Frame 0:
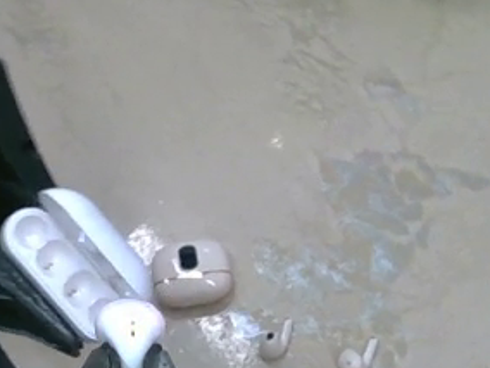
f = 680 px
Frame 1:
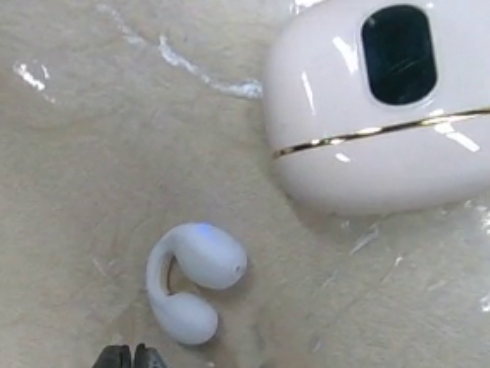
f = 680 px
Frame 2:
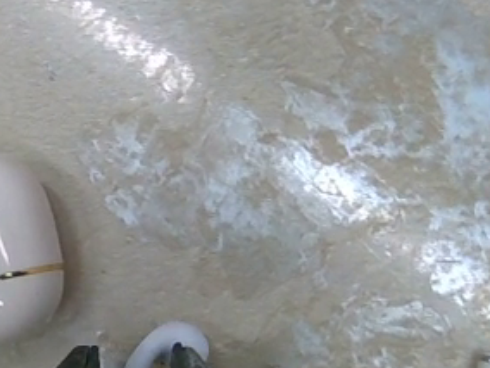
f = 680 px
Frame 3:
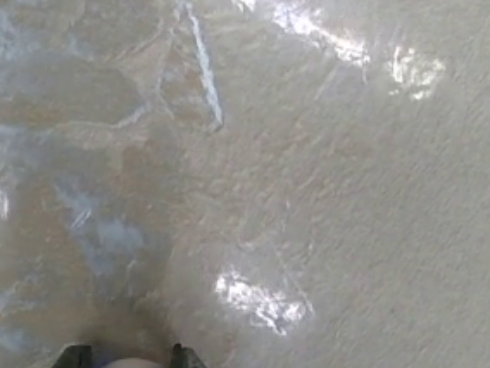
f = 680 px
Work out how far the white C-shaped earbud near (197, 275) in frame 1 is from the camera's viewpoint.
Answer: The camera is 15.2 cm from the white C-shaped earbud near (197, 275) in frame 1.
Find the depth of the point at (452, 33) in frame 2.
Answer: The camera is 16.4 cm from the point at (452, 33) in frame 2.
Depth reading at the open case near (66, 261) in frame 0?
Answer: 27.6 cm, roughly.
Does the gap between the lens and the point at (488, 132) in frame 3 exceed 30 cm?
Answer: No
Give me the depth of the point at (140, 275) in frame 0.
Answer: Close to 27.2 cm.
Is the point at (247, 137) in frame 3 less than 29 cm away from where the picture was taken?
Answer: Yes
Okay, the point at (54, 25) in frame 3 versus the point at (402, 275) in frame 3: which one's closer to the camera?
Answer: Pretty sure it's the point at (54, 25) in frame 3.
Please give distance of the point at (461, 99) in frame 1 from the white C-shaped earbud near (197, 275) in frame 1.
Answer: That's roughly 6.4 cm.
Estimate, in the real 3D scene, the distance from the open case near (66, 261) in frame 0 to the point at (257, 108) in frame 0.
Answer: approx 29.4 cm
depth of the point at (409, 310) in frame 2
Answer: It's 15.7 cm away.
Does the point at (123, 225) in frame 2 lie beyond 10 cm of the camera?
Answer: Yes
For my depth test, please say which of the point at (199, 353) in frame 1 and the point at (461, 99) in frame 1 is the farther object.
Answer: The point at (199, 353) in frame 1, by depth.
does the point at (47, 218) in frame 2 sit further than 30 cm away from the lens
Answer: No
